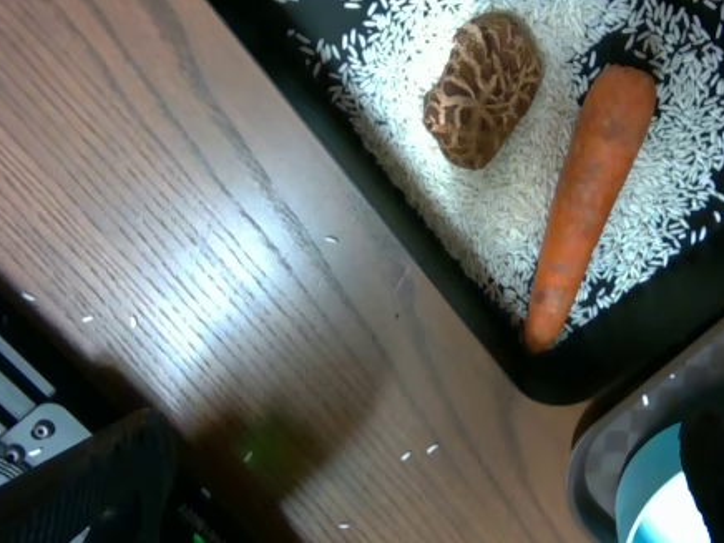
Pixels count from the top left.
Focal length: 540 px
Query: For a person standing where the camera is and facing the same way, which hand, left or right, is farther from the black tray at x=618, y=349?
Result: left
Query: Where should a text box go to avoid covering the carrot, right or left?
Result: left
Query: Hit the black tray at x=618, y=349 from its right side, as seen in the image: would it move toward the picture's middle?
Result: yes
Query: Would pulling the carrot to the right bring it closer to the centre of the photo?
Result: no
